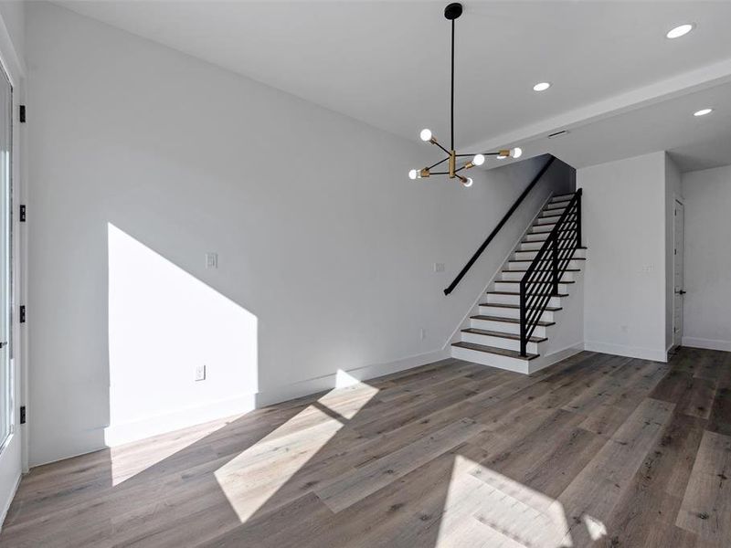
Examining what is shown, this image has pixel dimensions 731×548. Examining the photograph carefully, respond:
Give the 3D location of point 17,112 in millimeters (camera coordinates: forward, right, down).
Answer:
(2122, -2083, -966)

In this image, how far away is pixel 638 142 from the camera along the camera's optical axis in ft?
14.6

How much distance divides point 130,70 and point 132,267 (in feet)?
4.70

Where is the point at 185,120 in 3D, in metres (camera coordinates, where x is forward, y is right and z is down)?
(2.81, -1.43, -1.22)

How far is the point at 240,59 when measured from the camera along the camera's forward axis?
2.89m

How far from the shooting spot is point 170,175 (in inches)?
108

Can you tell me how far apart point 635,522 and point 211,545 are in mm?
2038

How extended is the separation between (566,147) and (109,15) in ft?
16.1

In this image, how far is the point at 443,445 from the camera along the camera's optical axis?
2.53 meters

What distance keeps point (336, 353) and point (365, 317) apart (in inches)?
21.0

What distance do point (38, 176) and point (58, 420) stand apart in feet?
5.19

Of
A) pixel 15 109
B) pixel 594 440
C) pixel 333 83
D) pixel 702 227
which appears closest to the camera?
pixel 15 109

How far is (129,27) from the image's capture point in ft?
8.32

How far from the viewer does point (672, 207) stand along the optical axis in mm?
5093

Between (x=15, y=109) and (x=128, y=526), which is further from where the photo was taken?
(x=15, y=109)

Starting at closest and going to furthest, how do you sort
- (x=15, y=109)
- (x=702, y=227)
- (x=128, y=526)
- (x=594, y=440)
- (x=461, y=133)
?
(x=128, y=526)
(x=15, y=109)
(x=594, y=440)
(x=461, y=133)
(x=702, y=227)

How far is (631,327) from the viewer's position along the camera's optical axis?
5.06 m

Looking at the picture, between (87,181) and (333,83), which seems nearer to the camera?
(87,181)

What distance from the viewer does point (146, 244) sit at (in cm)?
262

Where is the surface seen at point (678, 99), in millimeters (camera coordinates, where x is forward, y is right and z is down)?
(3281, 2918, -1630)

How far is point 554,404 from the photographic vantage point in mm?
3262

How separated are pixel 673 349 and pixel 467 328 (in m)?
3.13

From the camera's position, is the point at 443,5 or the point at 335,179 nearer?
the point at 443,5
